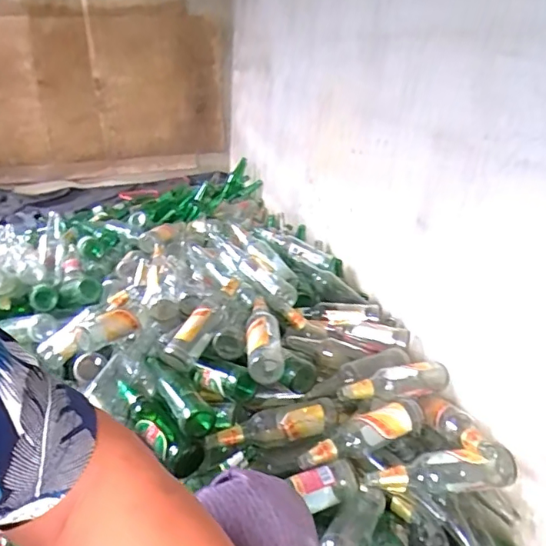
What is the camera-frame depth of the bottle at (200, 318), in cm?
111.4
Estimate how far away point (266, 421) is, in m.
0.96
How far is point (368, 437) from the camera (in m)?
0.92
